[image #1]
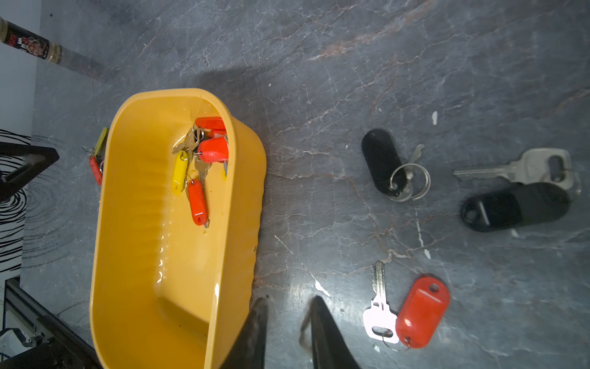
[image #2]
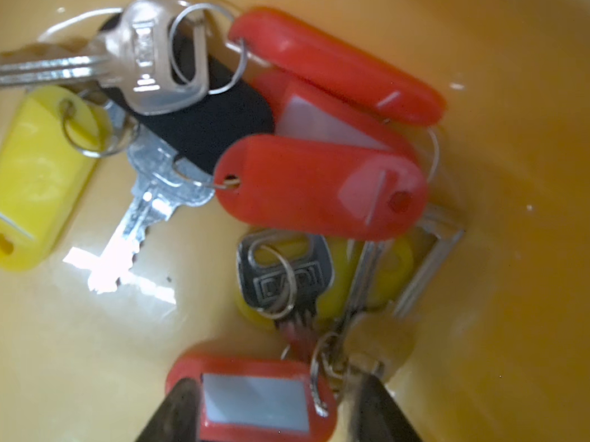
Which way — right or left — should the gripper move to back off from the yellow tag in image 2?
Right
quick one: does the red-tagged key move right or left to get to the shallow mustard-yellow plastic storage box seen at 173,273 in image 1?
Left
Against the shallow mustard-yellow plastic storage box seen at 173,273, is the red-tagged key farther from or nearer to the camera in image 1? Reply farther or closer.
Closer
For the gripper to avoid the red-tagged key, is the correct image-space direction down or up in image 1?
Up
